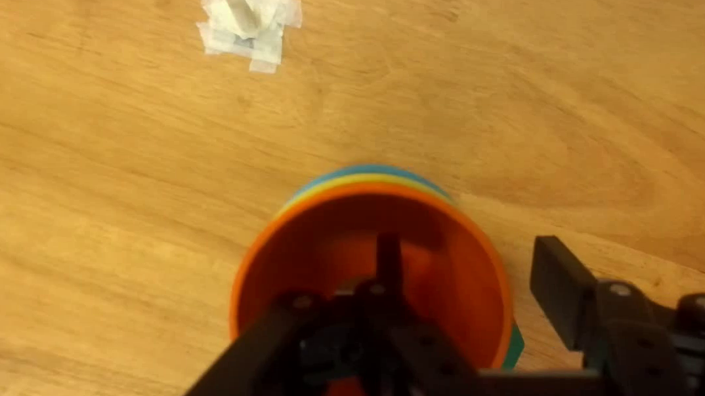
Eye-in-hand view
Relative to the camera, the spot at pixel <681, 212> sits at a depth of 24.6 centimetres.
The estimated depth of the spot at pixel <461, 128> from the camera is 24.4 centimetres.
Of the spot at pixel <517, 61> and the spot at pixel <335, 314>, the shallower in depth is the spot at pixel <335, 314>.
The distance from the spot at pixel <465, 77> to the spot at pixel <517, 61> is 2.6 centimetres.
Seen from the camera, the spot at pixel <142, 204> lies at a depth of 25.9 centimetres.
